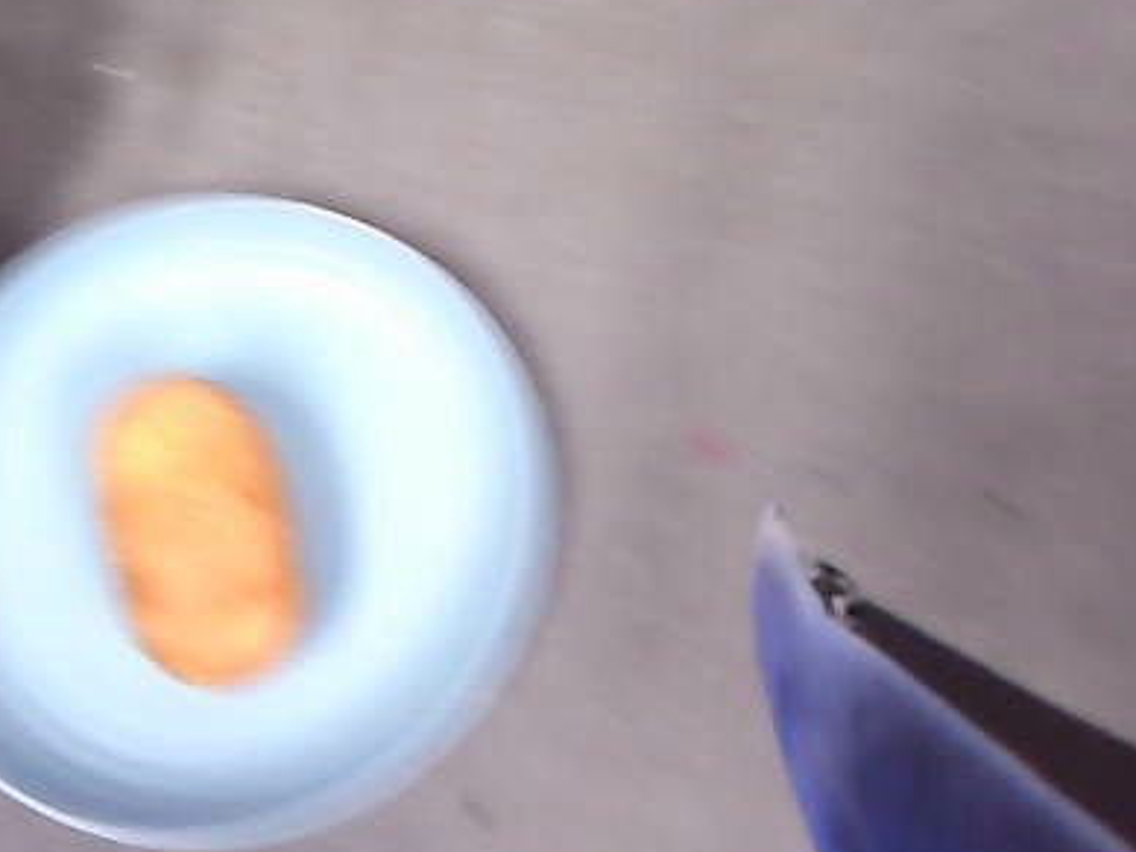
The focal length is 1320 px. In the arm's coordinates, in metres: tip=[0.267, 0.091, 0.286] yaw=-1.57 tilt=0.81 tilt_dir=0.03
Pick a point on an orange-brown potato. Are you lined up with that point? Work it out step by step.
Orange-brown potato: pixel (191, 496)
Where the gripper would land if lowered straight down: (389, 821)
Error right in the picture ≈ -0.055 m
Error up in the picture ≈ 0.077 m
Picture right, in the arm's axes = (cos(yaw), sin(yaw)) = (cos(-1.57), sin(-1.57)) = (0.001, -1.000)
Picture up, in the arm's axes = (-sin(yaw), cos(yaw)) = (1.000, 0.001)
Move = error right × picture right + error up × picture up = -0.055 × (0.001, -1.000) + 0.077 × (1.000, 0.001) = (0.077, 0.055) m
Target = tip + move = (0.267, 0.091) + (0.077, 0.055) = (0.344, 0.146) m
Length of the move = √(0.077² + 0.055²) = 0.095 m
Lined up (within 0.02 m)? 0.095 ≥ 0.02, so no
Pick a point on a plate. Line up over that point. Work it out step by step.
Plate: pixel (382, 376)
Where the gripper would land if lowered straight down: (389, 821)
Error right in the picture ≈ -0.004 m
Error up in the picture ≈ 0.133 m
Picture right, in the arm's axes = (cos(yaw), sin(yaw)) = (cos(-1.57), sin(-1.57)) = (0.001, -1.000)
Picture up, in the arm's axes = (-sin(yaw), cos(yaw)) = (1.000, 0.001)
Move = error right × picture right + error up × picture up = -0.004 × (0.001, -1.000) + 0.133 × (1.000, 0.001) = (0.133, 0.004) m
Target = tip + move = (0.267, 0.091) + (0.133, 0.004) = (0.400, 0.095) m
Length of the move = √(0.133² + 0.004²) = 0.133 m
Lined up to begin with (within 0.02 m)? 0.133 ≥ 0.02, so no
